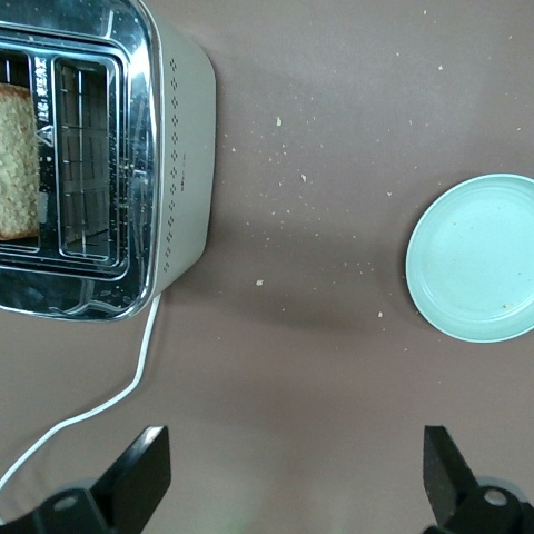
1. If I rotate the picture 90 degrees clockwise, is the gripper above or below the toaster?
below
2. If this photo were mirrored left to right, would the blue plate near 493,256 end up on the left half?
yes
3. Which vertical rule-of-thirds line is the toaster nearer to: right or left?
left
